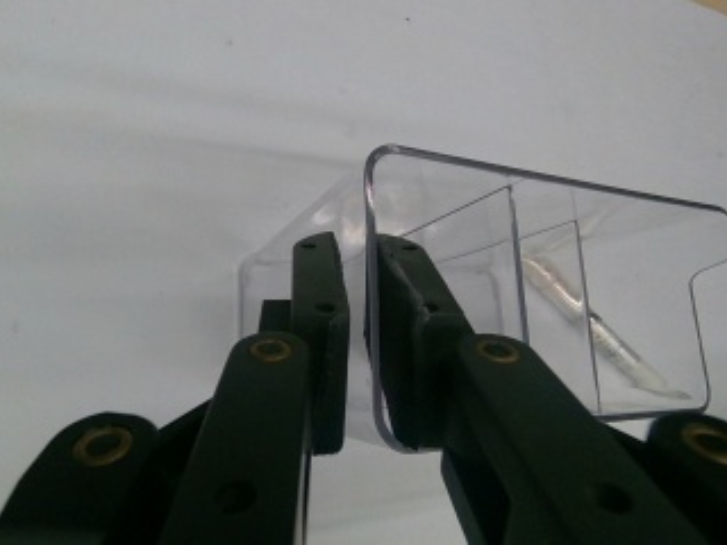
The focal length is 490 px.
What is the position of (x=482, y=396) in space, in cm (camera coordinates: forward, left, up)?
(6.8, -1.6, -1.7)

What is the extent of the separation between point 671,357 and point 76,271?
0.196 meters

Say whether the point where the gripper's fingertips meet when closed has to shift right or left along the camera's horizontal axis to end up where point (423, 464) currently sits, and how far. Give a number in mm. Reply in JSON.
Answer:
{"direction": "right", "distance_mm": 25}

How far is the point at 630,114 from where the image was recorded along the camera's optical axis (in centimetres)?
32.5

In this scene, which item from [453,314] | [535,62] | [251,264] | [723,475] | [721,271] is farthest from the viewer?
[721,271]

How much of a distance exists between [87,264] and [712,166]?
0.395 metres

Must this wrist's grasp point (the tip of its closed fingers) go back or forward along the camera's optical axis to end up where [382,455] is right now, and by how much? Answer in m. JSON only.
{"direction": "forward", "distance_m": 0.088}

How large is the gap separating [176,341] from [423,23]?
0.655 ft

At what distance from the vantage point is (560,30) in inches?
12.05

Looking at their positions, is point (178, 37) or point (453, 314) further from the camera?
point (178, 37)

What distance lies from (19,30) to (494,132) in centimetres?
21.6

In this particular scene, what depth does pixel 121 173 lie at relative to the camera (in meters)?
0.174

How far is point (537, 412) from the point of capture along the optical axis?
0.212 feet

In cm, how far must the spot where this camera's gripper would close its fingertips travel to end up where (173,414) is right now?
9.5

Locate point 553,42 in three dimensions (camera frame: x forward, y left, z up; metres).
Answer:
(0.301, -0.111, 0.137)

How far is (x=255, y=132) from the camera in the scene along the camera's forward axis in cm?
20.3

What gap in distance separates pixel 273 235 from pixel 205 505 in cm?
15.3

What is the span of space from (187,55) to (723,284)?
35.2cm

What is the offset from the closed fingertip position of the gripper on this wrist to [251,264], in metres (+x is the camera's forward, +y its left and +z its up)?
(0.076, 0.044, 0.011)

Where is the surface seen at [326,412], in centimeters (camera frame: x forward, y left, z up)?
(8.2, 0.6, -2.3)

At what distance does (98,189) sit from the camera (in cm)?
17.0

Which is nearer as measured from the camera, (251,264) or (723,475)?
(723,475)

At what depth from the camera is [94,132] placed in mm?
172

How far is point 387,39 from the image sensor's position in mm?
244

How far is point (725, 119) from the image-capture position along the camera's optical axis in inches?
14.96

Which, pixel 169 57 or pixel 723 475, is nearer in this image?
pixel 723 475

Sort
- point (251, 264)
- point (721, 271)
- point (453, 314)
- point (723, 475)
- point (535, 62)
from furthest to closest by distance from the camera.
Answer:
point (721, 271), point (535, 62), point (251, 264), point (453, 314), point (723, 475)
